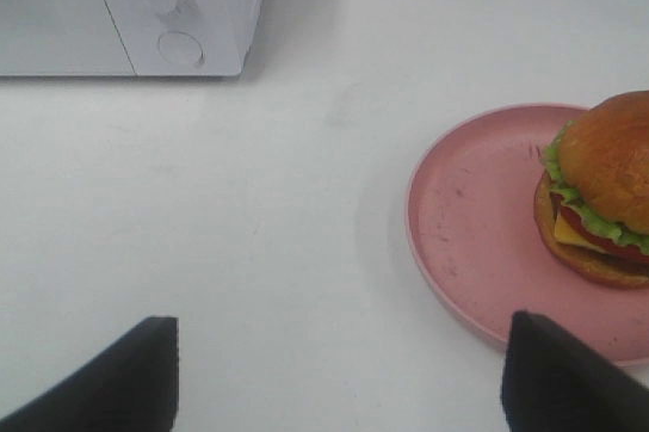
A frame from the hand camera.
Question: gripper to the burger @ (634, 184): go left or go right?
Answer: right

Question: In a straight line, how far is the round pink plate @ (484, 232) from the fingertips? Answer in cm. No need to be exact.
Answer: about 31 centimetres

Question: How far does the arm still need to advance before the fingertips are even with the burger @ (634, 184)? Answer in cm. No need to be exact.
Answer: about 21 centimetres

